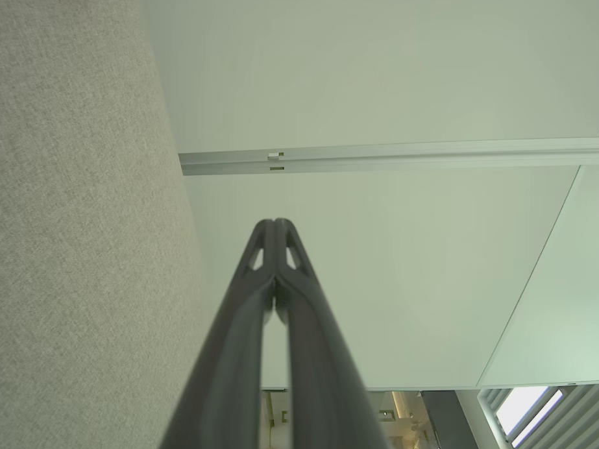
The estimated depth of the grey fabric at (11, 248) from the camera is 14.8 centimeters.
When the spot at (148, 194) and the spot at (381, 374) are compared by distance to the camera, the closer is the spot at (148, 194).
The camera's distance to the spot at (3, 434) comes out to 14.5 centimeters.
Relative to the camera, the spot at (192, 329) sits at a depth of 43.2 centimeters.
From the camera's viewpoint, the closer of the spot at (426, 189) and the spot at (584, 265) is the spot at (426, 189).
